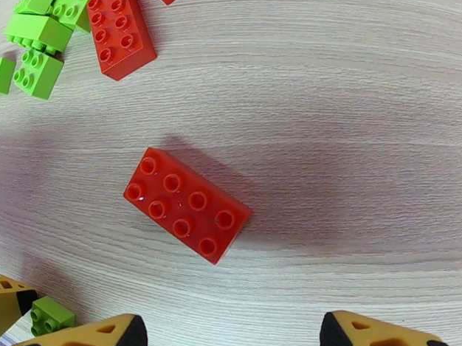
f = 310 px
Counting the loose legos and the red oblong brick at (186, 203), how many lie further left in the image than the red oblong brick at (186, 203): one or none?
one

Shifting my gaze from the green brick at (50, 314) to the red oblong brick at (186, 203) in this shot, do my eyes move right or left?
right

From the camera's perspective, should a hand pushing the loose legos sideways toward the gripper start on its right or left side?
left

